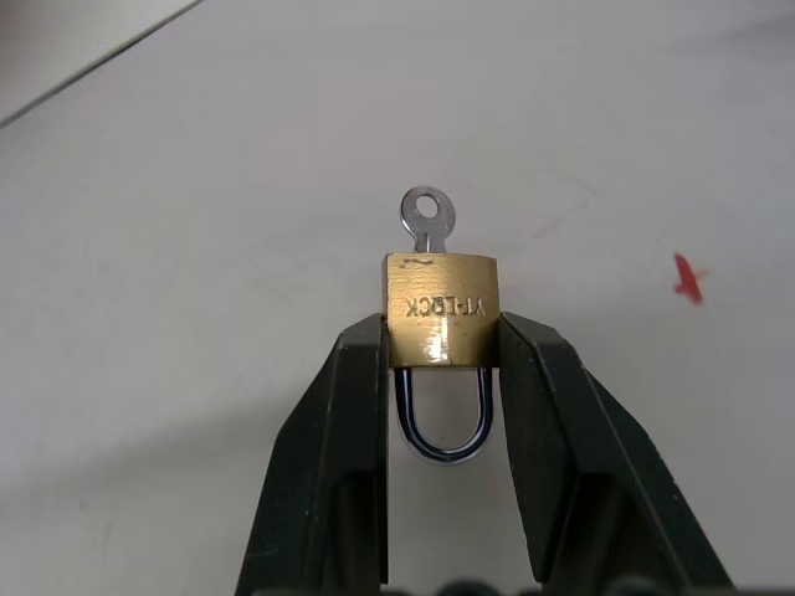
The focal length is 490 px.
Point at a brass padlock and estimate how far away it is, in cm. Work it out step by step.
Location: (440, 294)
Opposite edges: (388, 324), (496, 324)
Size in the image = 496 - 388 = 108 px
Real size ≈ 2.2 cm
Depth = focal length · real size / size in the image = 490 · 2.2 / 108 = 10.0 cm
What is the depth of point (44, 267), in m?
0.145
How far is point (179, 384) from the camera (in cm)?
12.7
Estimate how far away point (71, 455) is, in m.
0.119
